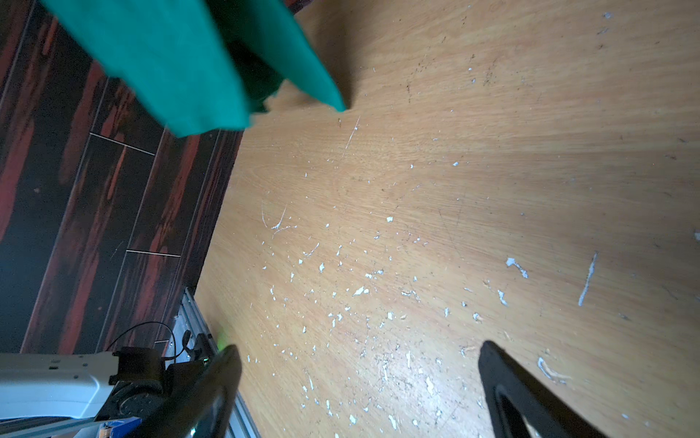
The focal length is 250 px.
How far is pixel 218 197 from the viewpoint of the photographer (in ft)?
2.320

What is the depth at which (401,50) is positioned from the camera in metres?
0.306

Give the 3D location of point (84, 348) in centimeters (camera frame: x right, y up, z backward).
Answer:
(-65.6, -30.2, -59.6)

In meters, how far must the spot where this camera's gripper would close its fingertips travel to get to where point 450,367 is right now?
0.137

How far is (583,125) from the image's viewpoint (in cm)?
16.6

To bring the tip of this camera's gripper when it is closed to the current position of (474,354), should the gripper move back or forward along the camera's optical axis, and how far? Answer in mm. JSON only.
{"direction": "forward", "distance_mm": 87}

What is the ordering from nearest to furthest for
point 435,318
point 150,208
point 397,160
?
point 435,318 < point 397,160 < point 150,208

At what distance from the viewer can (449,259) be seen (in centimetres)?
20.8

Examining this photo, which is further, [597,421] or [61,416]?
[61,416]

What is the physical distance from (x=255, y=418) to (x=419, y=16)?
545mm

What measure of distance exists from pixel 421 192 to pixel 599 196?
4.89 inches

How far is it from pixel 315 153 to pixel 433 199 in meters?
0.223

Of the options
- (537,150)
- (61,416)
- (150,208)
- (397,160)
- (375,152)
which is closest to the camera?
(537,150)

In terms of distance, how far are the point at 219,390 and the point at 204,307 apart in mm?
596

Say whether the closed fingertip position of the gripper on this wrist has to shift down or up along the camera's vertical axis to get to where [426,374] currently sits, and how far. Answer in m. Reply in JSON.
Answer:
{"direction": "down", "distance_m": 0.072}

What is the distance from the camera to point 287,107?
50.1cm

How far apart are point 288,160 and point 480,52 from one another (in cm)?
32.5

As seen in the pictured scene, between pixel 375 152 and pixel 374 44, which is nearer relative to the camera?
pixel 375 152

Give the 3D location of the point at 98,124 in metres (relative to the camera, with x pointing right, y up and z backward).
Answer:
(-0.556, 0.186, -0.535)

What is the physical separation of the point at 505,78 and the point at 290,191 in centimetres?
32.4

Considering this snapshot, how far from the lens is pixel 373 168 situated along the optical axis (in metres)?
0.295

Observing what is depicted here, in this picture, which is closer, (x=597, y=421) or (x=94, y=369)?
(x=597, y=421)

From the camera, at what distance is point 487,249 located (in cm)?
19.0

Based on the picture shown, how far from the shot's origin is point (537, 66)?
0.193 metres

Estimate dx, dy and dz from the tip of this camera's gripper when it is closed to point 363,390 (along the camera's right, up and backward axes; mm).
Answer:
(11, -110, -146)

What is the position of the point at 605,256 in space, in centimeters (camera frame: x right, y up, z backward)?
(15.0, -2.3, -14.5)

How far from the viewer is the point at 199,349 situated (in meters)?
0.503
